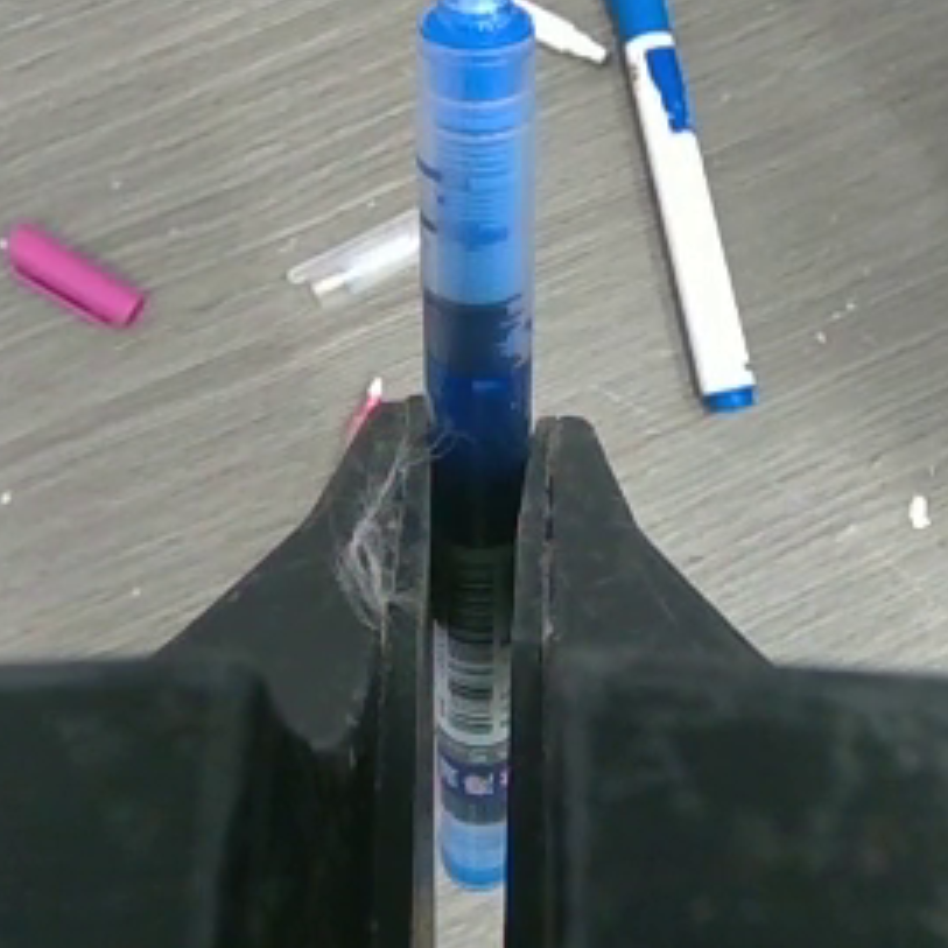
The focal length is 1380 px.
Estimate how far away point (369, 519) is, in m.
0.108
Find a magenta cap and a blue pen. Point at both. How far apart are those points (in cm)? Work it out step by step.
Magenta cap: at (103, 299), depth: about 38.6 cm
Blue pen: at (474, 36), depth: about 10.2 cm
Offset across the image: about 10.9 cm
Depth offset = 38.6 - 10.2 = 28.4 cm
Straight-line distance = sqrt(offset across the image^2 + depth offset^2) = sqrt(10.9^2 + 28.4^2) = 30.4 cm
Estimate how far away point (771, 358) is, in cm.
40.2
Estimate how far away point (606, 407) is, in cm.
39.7
